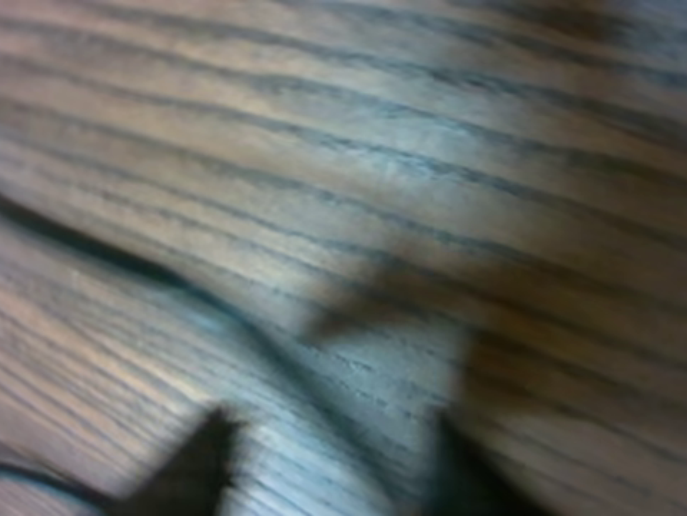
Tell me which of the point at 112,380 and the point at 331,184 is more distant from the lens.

Farther: the point at 112,380

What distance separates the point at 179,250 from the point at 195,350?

2.8 cm or so.

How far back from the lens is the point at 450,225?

The depth is 8.9 cm.

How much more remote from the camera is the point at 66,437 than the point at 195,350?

3.3 cm farther.

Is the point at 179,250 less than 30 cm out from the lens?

yes

